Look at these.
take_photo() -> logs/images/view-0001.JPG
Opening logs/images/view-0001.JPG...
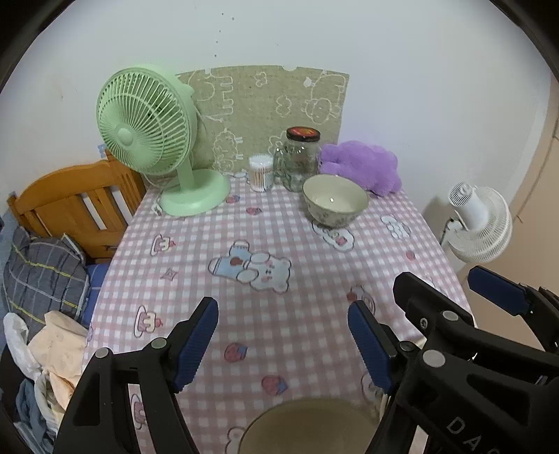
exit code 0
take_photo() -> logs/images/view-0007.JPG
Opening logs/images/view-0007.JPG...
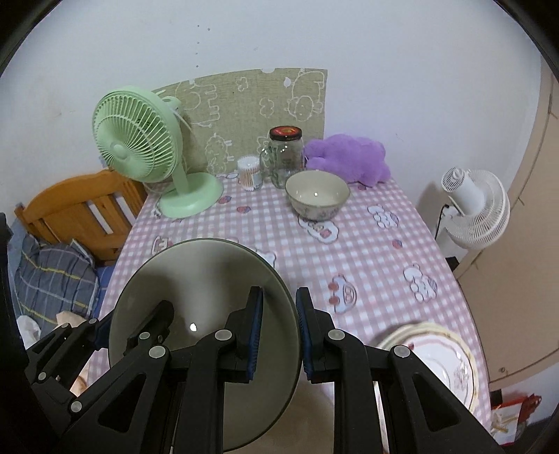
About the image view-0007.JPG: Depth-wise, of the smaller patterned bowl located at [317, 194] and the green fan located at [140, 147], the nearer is the green fan.
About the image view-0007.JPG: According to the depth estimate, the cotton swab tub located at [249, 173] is 477 millimeters from the camera.
